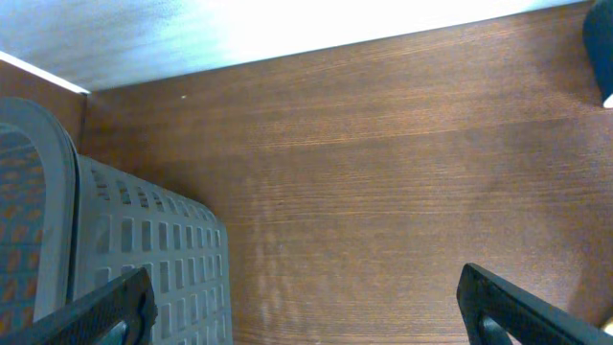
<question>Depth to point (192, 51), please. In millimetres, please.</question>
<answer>It's 475 millimetres away.</answer>
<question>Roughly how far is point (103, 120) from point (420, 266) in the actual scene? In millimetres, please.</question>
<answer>Roughly 580 millimetres.</answer>
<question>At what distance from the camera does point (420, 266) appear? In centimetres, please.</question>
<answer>37.9 centimetres.</answer>
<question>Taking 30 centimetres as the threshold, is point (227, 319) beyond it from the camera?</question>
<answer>yes</answer>
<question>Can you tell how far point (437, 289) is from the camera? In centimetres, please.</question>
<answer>The depth is 36.9 centimetres.</answer>
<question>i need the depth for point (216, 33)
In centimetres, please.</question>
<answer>About 43.8 centimetres from the camera.</answer>
